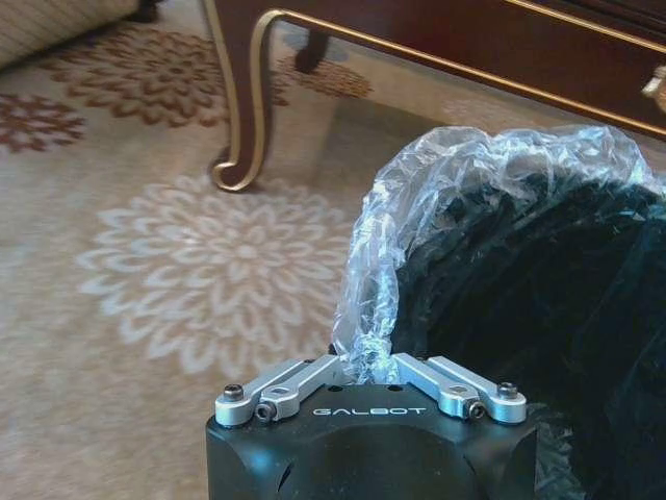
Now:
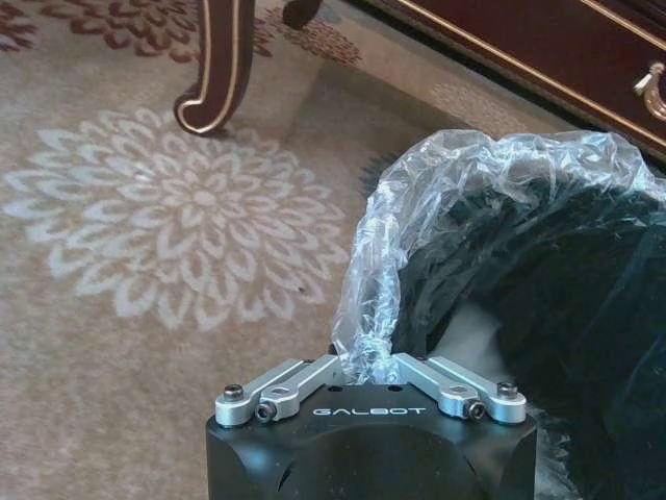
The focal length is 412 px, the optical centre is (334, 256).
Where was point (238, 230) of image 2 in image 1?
[281, 278]
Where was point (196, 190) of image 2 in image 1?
[238, 245]
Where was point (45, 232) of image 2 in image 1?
[115, 305]
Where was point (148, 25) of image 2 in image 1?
[176, 97]
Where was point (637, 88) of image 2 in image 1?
[645, 91]
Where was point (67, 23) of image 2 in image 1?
[108, 110]
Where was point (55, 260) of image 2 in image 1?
[127, 329]
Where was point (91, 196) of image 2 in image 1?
[148, 265]
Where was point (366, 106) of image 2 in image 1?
[384, 137]
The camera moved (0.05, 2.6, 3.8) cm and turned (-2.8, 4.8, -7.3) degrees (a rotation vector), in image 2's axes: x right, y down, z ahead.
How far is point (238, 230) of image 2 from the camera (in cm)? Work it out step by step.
Match in image 1: (281, 278)
Lens distortion: small
With the camera's turn undone = (281, 278) rotated by (2.8, -4.8, 7.3) degrees = (244, 249)
Shift in y = 249 - 230 = 19 px
Pixels from centre = 249 - 256 = -7 px
Depth = (focal length × move down - pixels from centre × move ahead) / shift = (412 × 2.6 - (-7) × 3.8) / 19 = (1071.2 - (-26.6)) / 19 = 1097.8 / 19 = 57.8 cm
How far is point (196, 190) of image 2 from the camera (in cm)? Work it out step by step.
Match in image 1: (238, 245)
Lens distortion: small
With the camera's turn undone = (238, 245) rotated by (2.8, -4.8, 7.3) degrees = (204, 210)
Shift in y = 210 - 190 = 20 px
Pixels from centre = 210 - 256 = -46 px
Depth = (focal length × move down - pixels from centre × move ahead) / shift = (412 × 2.6 - (-46) × 3.8) / 20 = (1071.2 - (-174.8)) / 20 = 1246 / 20 = 62.3 cm
